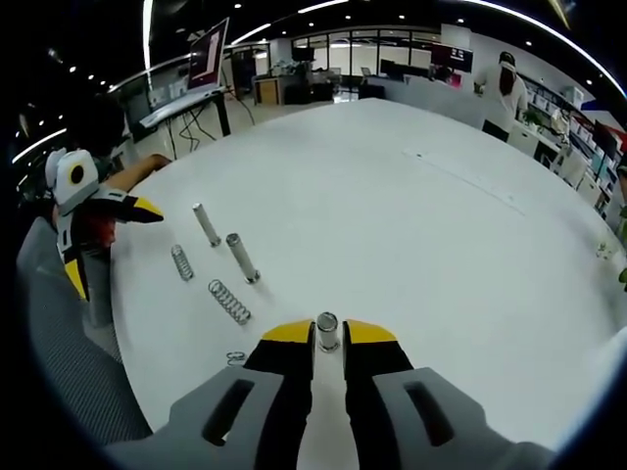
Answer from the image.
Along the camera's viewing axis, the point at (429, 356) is 12.9 centimeters out.
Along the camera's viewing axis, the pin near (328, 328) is 11.7 centimeters out.
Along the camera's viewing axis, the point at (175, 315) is 16.2 centimeters out.
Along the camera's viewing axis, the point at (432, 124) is 59.3 centimeters out.
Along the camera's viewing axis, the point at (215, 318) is 16.3 centimeters out.
